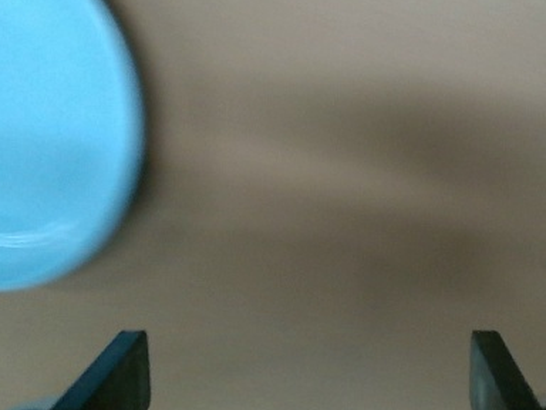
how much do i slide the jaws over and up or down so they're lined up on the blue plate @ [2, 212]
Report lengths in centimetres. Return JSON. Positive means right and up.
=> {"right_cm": -17.9, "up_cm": 0.7}
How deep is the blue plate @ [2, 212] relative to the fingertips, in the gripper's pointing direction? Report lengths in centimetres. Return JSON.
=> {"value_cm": 13.8}
